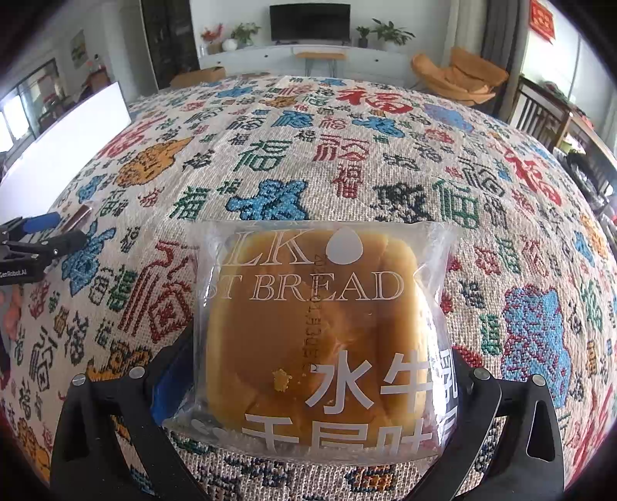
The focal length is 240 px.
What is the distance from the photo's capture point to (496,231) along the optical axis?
0.477ft

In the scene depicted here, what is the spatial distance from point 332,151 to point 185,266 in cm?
15.7

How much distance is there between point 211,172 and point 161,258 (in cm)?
9.0

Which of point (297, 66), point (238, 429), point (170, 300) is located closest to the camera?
point (238, 429)

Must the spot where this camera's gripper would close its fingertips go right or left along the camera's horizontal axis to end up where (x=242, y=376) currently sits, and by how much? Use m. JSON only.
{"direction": "left", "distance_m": 0.020}

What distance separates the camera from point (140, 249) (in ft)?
0.461

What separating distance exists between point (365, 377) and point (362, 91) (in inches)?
16.09

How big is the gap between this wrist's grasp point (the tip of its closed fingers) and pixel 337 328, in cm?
6.2

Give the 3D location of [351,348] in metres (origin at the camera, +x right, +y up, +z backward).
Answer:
(0.014, -0.028, -0.066)

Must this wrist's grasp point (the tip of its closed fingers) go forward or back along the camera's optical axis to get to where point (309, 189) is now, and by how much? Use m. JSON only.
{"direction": "forward", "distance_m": 0.039}

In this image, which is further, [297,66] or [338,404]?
[297,66]

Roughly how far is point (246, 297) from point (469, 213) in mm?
173

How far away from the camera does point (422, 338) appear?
0.212 ft

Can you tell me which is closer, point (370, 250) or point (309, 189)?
point (370, 250)

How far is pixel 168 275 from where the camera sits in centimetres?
12.9

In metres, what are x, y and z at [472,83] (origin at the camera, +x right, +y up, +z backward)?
(1.237, 1.272, -1.081)

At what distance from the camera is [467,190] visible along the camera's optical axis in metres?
0.160

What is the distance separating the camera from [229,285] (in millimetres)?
83

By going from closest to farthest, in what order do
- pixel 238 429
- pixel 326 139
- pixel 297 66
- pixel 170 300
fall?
pixel 238 429 < pixel 170 300 < pixel 326 139 < pixel 297 66

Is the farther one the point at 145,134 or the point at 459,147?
the point at 145,134

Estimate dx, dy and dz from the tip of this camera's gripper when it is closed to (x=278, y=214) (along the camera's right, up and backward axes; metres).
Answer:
(-0.019, 0.064, -0.028)

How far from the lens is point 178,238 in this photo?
5.74 inches

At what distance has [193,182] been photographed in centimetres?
17.9

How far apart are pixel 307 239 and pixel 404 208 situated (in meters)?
0.102

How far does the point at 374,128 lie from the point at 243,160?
0.487 feet

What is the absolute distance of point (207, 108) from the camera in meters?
0.296

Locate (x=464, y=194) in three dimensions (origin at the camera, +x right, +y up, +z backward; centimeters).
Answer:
(12.9, 4.9, -15.7)
